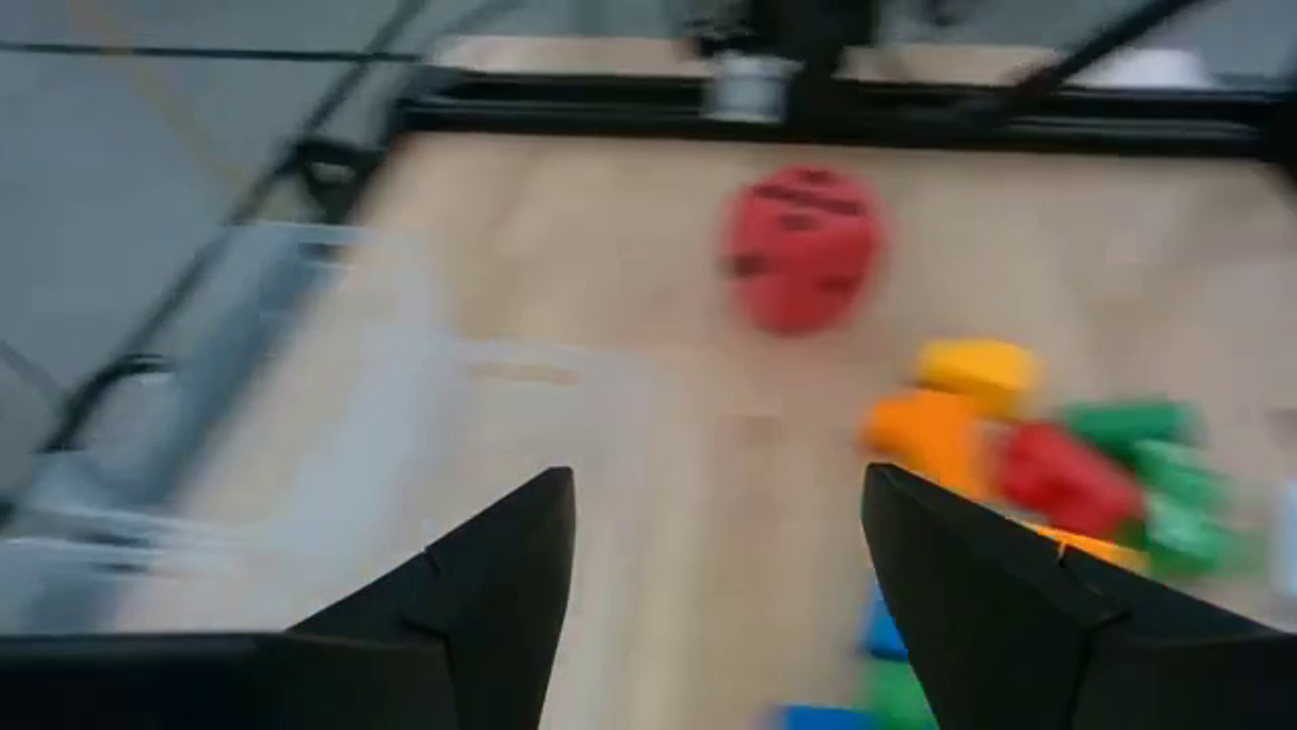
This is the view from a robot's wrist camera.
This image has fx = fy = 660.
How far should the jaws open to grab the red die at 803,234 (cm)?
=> Looks like 9.4 cm.
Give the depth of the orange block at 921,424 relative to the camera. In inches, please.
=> Around 13.7 in.
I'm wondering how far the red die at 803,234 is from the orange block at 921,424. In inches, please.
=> It comes to 4.9 in.
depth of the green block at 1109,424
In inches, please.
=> I'd estimate 13.6 in.
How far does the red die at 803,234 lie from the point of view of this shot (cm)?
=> I'd estimate 37.7 cm.
